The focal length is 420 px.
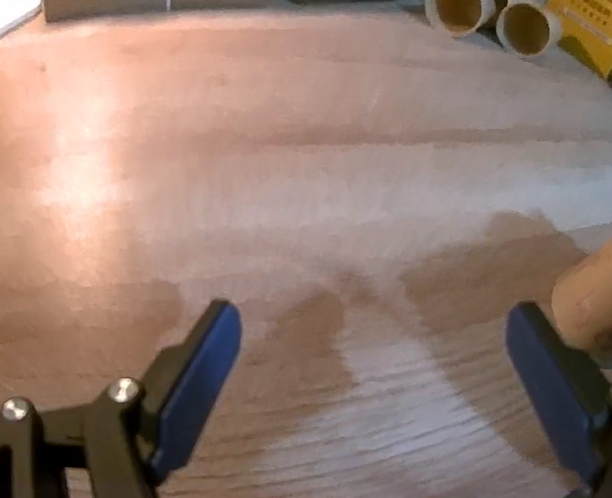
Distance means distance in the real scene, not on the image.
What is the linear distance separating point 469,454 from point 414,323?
70 mm

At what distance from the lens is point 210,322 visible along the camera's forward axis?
0.348ft

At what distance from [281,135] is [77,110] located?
0.514 ft

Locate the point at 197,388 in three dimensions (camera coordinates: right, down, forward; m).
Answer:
(-0.026, 0.033, 0.091)

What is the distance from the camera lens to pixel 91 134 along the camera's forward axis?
0.818ft

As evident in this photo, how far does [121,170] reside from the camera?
0.233m

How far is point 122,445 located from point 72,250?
16.2cm

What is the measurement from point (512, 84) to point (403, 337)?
0.323 metres

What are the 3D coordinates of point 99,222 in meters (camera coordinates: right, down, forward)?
(-0.115, -0.011, 0.210)

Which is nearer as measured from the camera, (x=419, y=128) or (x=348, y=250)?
(x=348, y=250)

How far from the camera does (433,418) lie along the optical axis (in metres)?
0.169

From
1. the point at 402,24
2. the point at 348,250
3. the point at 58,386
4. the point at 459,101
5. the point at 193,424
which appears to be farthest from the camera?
the point at 402,24

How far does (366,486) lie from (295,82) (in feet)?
0.926

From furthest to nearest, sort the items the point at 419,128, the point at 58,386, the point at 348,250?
the point at 419,128
the point at 348,250
the point at 58,386

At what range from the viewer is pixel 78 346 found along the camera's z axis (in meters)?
0.168

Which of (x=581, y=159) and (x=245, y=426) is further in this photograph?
(x=581, y=159)

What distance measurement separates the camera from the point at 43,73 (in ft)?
0.935

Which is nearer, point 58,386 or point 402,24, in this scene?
point 58,386

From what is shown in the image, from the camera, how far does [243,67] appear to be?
317mm

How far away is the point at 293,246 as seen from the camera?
0.218m

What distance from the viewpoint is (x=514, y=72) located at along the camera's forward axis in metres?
0.390

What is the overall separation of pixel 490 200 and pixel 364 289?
11.9 centimetres

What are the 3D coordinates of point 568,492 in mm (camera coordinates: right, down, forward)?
(117, 123, 145)
